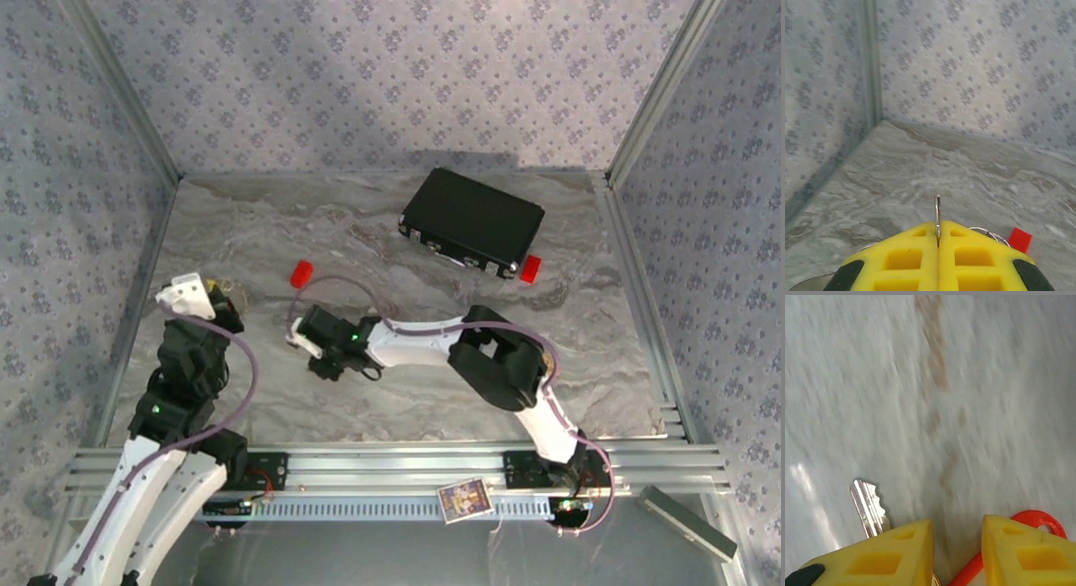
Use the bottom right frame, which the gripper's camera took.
By how much, and which way, is the silver blade at 869,506 off to the side of the gripper?
Answer: 2.9 cm left.
Relative to the gripper, how far over to the left or right is the red-and-white tag at 1038,521?
Answer: 2.6 cm right.
Give the along-axis distance from the fingertip plane to the silver blade at 869,506.
Answer: 0.5 cm.
